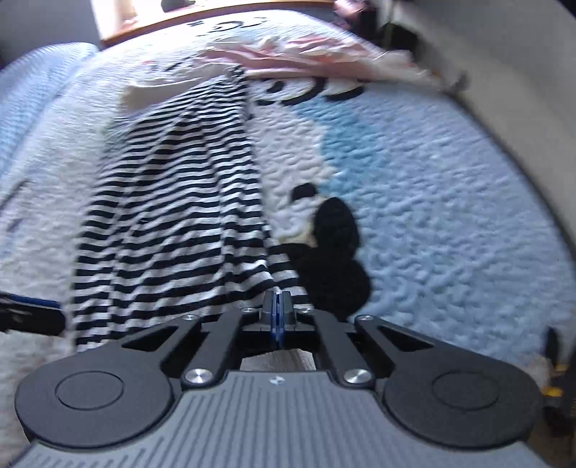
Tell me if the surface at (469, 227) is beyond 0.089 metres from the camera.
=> Yep.
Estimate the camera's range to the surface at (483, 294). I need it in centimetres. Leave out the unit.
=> 17.7
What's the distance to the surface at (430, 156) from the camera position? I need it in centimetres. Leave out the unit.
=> 26.5
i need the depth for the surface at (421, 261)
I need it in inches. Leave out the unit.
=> 7.6
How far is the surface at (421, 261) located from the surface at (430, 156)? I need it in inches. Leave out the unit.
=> 5.8
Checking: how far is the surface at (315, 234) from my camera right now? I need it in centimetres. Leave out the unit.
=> 21.0
